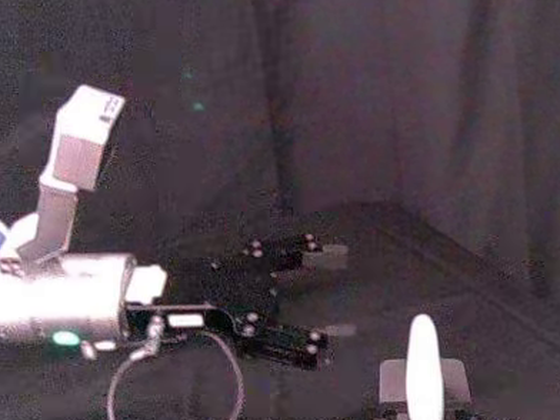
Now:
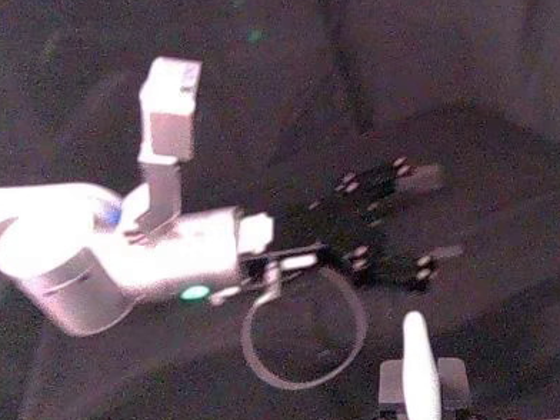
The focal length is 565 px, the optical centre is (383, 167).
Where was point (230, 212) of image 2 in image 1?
[123, 258]
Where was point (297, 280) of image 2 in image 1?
[185, 351]
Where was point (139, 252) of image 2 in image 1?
[13, 284]
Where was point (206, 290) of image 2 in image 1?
[80, 338]
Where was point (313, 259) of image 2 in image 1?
[201, 319]
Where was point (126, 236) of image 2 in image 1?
[0, 264]
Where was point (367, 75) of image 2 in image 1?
[300, 161]
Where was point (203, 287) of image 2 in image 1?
[77, 334]
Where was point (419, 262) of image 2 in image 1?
[310, 336]
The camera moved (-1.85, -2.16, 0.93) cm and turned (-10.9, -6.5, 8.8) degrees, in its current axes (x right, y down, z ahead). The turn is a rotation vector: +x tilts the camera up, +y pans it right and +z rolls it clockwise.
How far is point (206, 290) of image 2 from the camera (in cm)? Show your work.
Same point in image 1: (80, 338)
Lens distortion: small
Corrected for the turn = (80, 338) rotated by (10.9, 6.5, -8.8) degrees = (188, 256)
Shift in y = 256 - 290 = -34 px
Pixels from centre = 256 - 167 = 89 px
Depth = (focal length * move down - pixels from centre * move ahead) / shift = (565 * (-2.16) - 89 * 0.93) / (-34) = (-1220.4 - 82.77) / (-34) = -1303.17 / (-34) = 38.3 cm
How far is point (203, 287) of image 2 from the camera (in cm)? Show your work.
Same point in image 1: (77, 334)
Lens distortion: small
Corrected for the turn = (77, 334) rotated by (10.9, 6.5, -8.8) degrees = (184, 253)
Shift in y = 253 - 287 = -34 px
Pixels from centre = 253 - 167 = 86 px
Depth = (focal length * move down - pixels from centre * move ahead) / shift = (565 * (-2.16) - 86 * 0.93) / (-34) = (-1220.4 - 79.98) / (-34) = -1300.38 / (-34) = 38.2 cm
